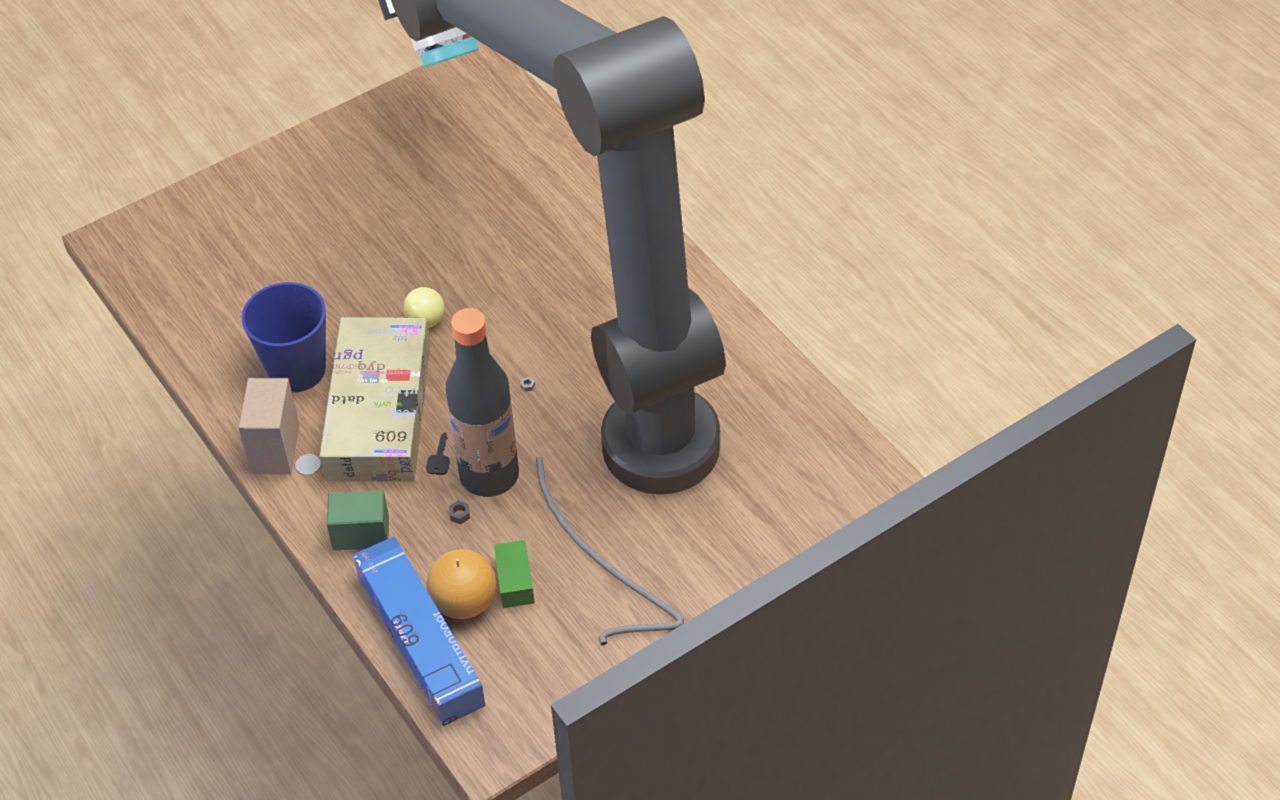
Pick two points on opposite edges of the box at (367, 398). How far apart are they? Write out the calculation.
True size ≈ 9.6 cm
Edge pixels: (329, 394), (423, 404)
Size in the image = sqrt((423 - 329)^2 + (404 - 394)^2) = 95 px
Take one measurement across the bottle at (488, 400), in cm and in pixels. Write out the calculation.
True size ≈ 5.9 cm
Edge pixels: (448, 407), (510, 397)
Size in the image = sqrt((510 - 448)^2 + (407 - 397)^2) = 63 px
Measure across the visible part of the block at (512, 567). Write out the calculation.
True size ≈ 6.3 cm
Edge pixels: (509, 542), (518, 605)
Size in the image = sqrt((518 - 509)^2 + (605 - 542)^2) = 64 px
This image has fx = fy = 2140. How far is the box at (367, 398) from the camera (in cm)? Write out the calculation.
Distance = focal length * true size / size in the image = 2140 * 9.6 / 95 = 216.3 cm
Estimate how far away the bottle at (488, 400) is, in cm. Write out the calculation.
Distance = focal length * true size / size in the image = 2140 * 5.9 / 63 = 200.4 cm
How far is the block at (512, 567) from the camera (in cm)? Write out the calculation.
Distance = focal length * true size / size in the image = 2140 * 6.3 / 64 = 210.7 cm
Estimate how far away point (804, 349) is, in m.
3.058
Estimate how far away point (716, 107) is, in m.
3.372
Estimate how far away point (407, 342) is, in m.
2.177
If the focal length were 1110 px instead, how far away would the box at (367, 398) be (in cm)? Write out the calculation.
Distance = focal length * true size / size in the image = 1110 * 9.6 / 95 = 112.2 cm
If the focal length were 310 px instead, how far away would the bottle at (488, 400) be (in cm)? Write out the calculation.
Distance = focal length * true size / size in the image = 310 * 5.9 / 63 = 29.0 cm
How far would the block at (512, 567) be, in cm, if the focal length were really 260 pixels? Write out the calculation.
Distance = focal length * true size / size in the image = 260 * 6.3 / 64 = 25.6 cm
